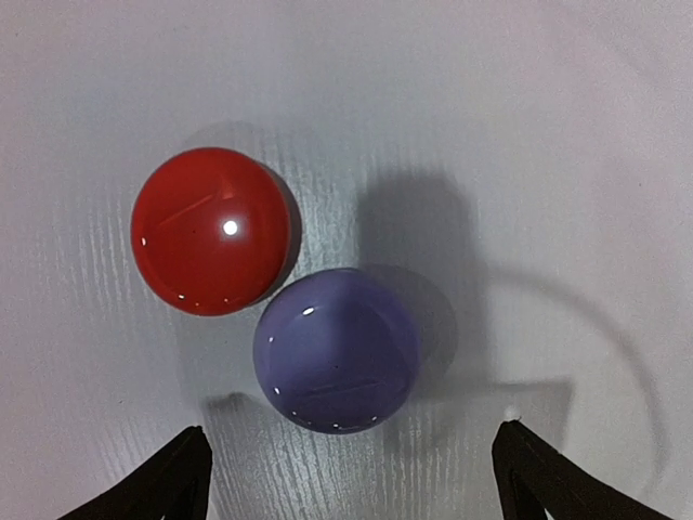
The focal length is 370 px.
The distance between the camera and point x=173, y=384 comes out to 11.7 centimetres.
Measured from the camera, point x=584, y=172 is 11.9 centimetres away.
Relative to the camera, point x=619, y=140 sits at a depth of 11.9 centimetres.
The camera is separated from point x=571, y=327 by 12.2 centimetres.
Point x=538, y=296 appears at a camera distance of 12.0 centimetres.
The distance between the camera and point x=614, y=285 comes out to 12.2 centimetres.
